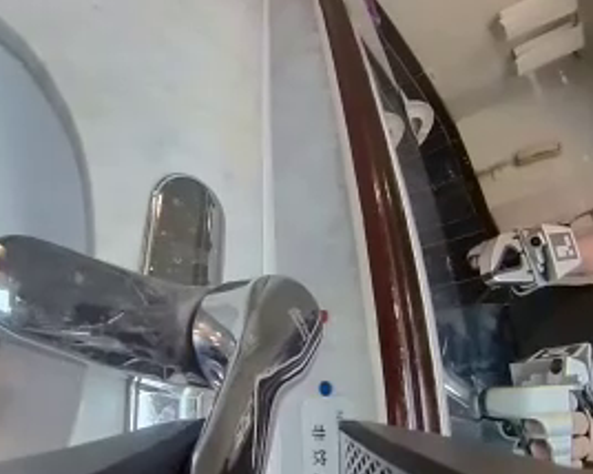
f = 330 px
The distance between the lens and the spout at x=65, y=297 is 9 centimetres.
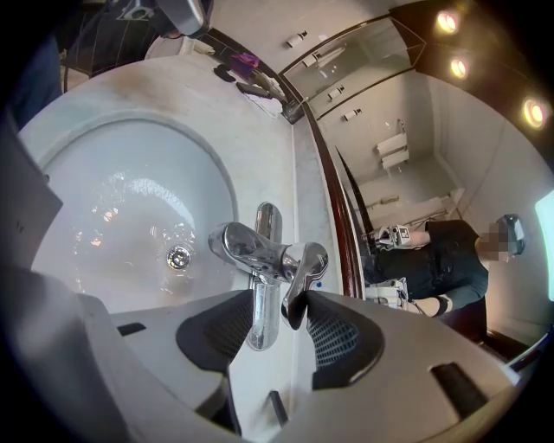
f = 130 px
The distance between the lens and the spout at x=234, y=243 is 10 centimetres.
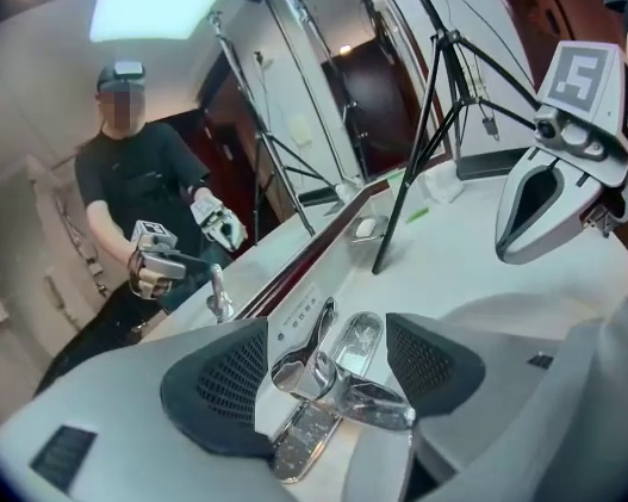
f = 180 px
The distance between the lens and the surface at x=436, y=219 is 43 centimetres.
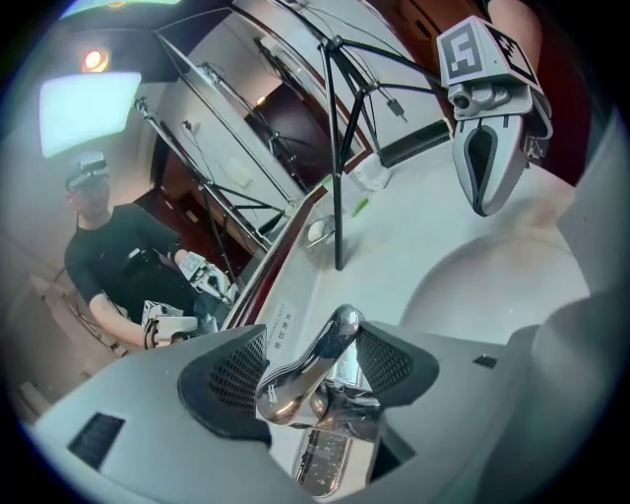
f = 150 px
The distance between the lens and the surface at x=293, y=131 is 58 centimetres.
